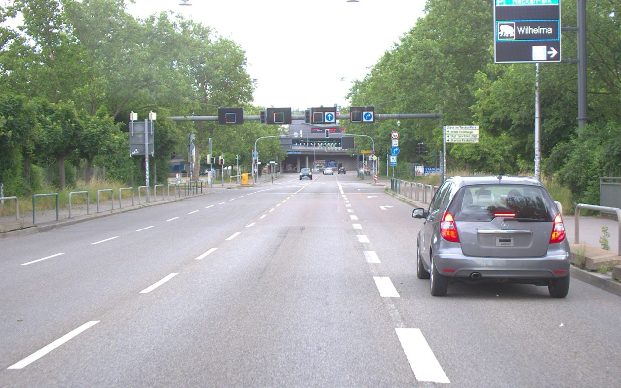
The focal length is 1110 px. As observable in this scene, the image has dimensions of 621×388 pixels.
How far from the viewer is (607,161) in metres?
34.5

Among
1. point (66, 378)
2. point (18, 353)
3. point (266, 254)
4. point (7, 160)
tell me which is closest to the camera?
point (66, 378)

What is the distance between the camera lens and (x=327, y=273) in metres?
17.7

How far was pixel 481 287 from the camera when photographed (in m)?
13.5

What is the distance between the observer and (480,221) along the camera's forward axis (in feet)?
43.5

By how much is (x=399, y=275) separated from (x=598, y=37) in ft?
86.1

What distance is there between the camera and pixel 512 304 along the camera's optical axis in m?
13.7

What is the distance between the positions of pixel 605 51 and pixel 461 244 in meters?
30.6

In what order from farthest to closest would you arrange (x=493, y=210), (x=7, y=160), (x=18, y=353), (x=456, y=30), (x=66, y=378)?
1. (x=456, y=30)
2. (x=7, y=160)
3. (x=493, y=210)
4. (x=18, y=353)
5. (x=66, y=378)

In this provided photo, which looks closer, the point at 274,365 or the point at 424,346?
the point at 274,365

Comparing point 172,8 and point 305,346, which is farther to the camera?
point 172,8

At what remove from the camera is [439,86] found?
72295 mm

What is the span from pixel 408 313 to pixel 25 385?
18.0 ft

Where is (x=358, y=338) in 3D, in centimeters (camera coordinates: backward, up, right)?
(-1069, -142, 49)

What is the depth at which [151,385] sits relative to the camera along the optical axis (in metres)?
8.16

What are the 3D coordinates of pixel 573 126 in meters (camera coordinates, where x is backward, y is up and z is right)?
(-46.66, 2.68, 11.17)

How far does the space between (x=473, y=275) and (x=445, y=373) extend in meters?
4.52

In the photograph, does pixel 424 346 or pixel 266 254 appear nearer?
pixel 424 346

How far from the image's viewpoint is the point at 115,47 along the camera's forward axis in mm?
69463

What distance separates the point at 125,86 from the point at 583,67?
33.3 meters

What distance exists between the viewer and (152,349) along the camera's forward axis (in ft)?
32.5

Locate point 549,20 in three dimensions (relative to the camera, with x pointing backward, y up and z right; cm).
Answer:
(-3973, 605, 862)

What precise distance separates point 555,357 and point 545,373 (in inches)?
36.8
